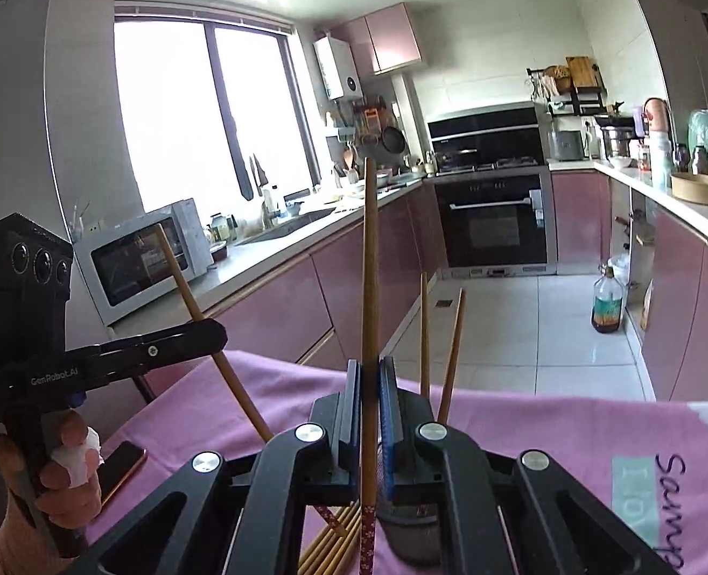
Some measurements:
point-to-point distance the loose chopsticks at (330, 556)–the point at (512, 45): 289 cm
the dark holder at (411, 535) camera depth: 16 cm
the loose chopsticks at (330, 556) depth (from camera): 21 cm
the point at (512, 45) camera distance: 180 cm
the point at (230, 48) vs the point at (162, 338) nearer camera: the point at (162, 338)
